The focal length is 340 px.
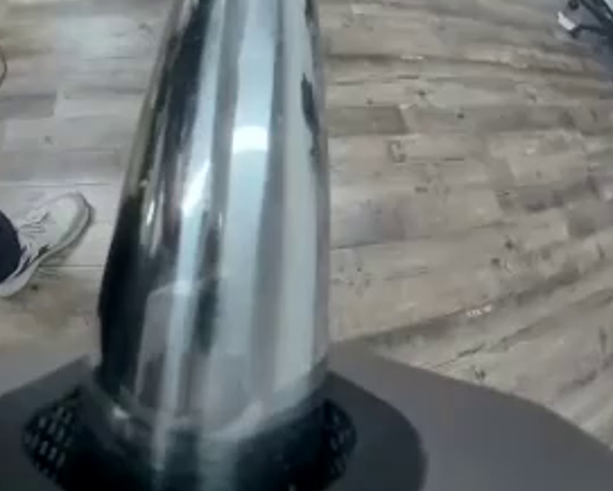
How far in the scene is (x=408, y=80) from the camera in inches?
41.08

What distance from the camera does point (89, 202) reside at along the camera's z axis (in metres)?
0.671

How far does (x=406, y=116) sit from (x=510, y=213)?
42.8cm

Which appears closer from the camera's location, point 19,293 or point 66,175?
point 19,293

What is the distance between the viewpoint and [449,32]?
3.881 ft

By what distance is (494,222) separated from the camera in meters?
1.000

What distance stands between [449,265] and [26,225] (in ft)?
3.302

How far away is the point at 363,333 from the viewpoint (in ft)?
2.660

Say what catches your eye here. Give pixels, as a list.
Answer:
- tube (225, 46)

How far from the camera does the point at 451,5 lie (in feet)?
4.090

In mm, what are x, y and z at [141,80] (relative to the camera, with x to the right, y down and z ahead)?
(-436, -444, 771)

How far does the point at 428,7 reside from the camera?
1.193m

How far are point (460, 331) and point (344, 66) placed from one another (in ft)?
2.629

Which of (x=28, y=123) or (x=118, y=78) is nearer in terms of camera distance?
(x=28, y=123)

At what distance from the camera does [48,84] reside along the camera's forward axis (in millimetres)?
679

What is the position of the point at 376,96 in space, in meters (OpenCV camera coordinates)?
(0.228, -0.435, 0.987)

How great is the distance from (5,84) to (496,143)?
1.542m

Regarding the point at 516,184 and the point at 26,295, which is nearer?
the point at 26,295
